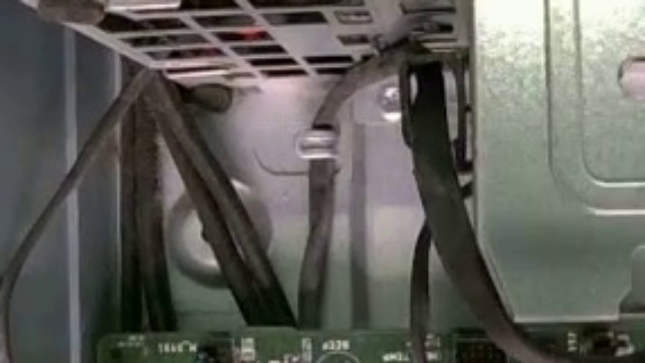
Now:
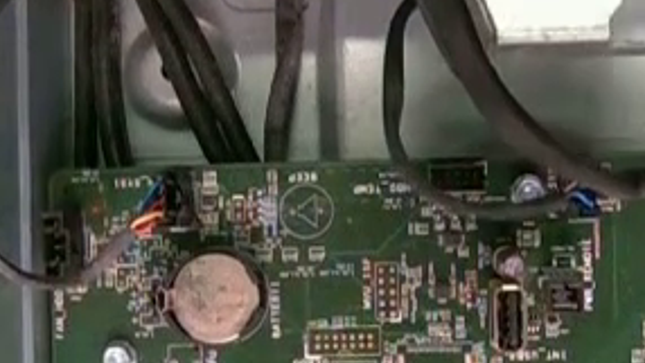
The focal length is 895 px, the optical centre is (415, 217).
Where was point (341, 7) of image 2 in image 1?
[371, 171]
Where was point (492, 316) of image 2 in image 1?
out of view
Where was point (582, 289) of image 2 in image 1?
out of view
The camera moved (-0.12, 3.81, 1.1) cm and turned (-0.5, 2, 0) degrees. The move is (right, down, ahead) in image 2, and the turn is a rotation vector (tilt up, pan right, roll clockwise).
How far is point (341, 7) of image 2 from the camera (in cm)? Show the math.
Same point in image 1: (371, 171)
Lens distortion: small
With the camera's turn undone = (371, 171) rotated by (0.5, -2, 0) degrees = (340, 163)
Disparity in y = 163 - 7 = 156 px
Pixels from centre = 163 - 217 = -54 px
Depth = (focal length * move down - pixels from centre * move ahead) / disparity = (895 * 3.81 - (-54) * 1.1) / 156 = (3409.95 - (-59.4)) / 156 = 3469.35 / 156 = 22.2 cm
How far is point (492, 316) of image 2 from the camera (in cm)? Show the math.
Same point in image 1: out of view, so can't triangulate
Depth by eye: about 20.0 cm
